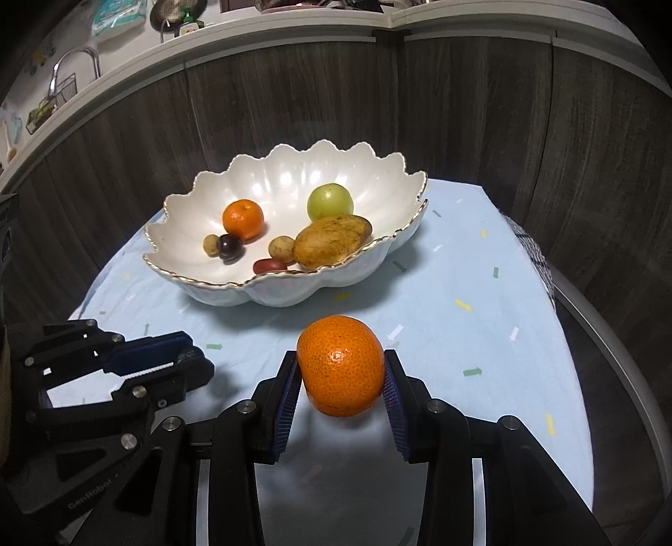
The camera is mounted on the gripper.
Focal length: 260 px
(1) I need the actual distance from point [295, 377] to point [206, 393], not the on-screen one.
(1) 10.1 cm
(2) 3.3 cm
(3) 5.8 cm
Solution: 1
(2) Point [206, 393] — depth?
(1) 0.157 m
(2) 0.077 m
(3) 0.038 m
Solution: 1
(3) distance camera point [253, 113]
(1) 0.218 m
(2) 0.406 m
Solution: 2
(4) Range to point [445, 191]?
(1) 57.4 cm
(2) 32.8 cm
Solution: 2
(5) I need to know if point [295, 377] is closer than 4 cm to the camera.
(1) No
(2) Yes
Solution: 1
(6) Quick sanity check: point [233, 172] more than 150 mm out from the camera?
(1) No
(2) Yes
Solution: 2
